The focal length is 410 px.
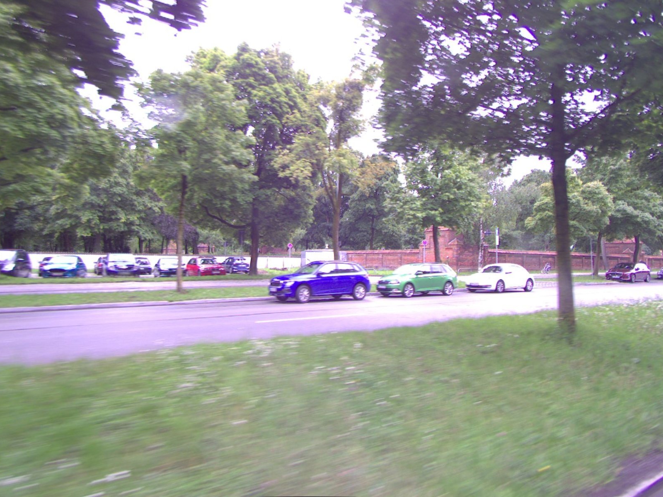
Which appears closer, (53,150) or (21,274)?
(53,150)

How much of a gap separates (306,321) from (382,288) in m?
9.27

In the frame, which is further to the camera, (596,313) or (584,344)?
(596,313)

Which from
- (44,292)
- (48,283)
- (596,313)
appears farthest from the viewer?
(48,283)

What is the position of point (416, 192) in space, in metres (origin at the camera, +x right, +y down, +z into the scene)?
(5.37, -3.41, 26.23)

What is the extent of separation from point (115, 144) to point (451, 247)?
101 ft

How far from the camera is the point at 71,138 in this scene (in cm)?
1326

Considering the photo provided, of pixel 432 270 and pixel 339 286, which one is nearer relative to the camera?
pixel 339 286

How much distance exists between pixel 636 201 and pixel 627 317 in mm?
33621

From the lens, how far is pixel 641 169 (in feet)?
46.7

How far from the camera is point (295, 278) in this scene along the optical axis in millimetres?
14722

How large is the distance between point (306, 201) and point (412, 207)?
6.75m

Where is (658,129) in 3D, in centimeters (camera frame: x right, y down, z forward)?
(629, -221, 823)

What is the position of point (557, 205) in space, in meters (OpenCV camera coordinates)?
(3.69, -0.67, 6.88)

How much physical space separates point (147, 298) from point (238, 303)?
3.58 metres

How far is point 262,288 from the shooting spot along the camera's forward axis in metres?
17.1

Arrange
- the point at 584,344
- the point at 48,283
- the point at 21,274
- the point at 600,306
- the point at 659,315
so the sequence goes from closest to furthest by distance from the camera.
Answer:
the point at 584,344
the point at 659,315
the point at 600,306
the point at 48,283
the point at 21,274

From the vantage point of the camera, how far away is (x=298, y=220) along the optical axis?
84.0 ft

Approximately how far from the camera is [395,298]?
15070 mm

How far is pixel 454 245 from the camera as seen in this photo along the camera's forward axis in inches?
1504

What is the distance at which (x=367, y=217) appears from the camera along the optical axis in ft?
244

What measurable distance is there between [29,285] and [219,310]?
400 inches

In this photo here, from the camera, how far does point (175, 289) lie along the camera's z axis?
15.5m
